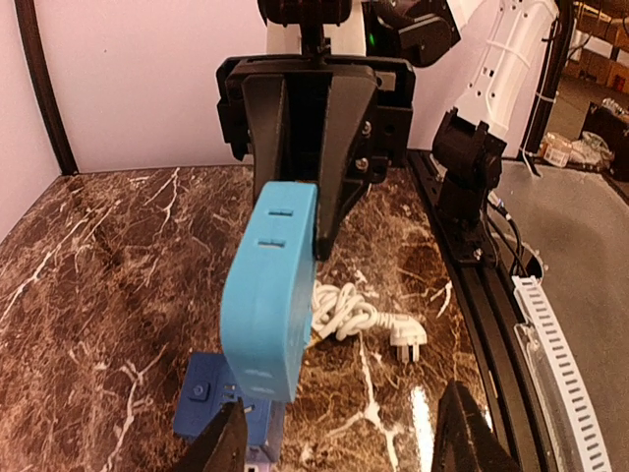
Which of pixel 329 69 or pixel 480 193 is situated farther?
pixel 480 193

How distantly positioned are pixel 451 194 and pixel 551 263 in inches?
7.14

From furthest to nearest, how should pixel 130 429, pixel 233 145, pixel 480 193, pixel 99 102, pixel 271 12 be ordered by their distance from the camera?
pixel 99 102
pixel 480 193
pixel 130 429
pixel 233 145
pixel 271 12

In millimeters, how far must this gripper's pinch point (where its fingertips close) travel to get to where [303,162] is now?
123

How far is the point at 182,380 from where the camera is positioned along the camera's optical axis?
28.1cm

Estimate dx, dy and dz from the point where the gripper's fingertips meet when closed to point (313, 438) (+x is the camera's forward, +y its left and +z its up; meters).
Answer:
(0.152, -0.003, -0.111)

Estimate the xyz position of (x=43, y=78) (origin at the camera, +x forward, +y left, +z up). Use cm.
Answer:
(49.5, 54.4, 32.9)

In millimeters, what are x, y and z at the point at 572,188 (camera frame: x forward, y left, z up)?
(544, -552, 102)

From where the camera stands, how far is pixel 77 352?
291 mm

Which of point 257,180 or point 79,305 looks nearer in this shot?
point 257,180

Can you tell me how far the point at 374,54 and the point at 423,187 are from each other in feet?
1.07

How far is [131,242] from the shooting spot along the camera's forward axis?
42.4 centimetres

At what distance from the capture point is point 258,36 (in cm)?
49.2

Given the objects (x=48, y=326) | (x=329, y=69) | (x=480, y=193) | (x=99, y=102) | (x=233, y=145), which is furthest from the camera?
(x=99, y=102)

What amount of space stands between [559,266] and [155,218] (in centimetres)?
58.7

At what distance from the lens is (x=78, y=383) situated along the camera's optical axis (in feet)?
0.86

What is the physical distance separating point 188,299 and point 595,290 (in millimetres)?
530

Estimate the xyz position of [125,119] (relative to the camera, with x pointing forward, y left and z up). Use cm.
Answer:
(59.0, 36.8, 24.0)

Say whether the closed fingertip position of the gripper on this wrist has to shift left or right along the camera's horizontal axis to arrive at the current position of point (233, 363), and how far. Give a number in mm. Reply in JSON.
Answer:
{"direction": "left", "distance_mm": 21}

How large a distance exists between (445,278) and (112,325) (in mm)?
386

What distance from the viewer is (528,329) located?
0.31 meters

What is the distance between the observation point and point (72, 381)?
0.869 ft

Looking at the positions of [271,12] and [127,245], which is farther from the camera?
[127,245]

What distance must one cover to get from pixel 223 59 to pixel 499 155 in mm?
460

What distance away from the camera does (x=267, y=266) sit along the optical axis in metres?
0.08

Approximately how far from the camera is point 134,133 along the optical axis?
2.004 ft

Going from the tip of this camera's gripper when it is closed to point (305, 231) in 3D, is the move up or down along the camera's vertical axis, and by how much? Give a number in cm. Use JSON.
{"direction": "up", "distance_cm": 5.6}
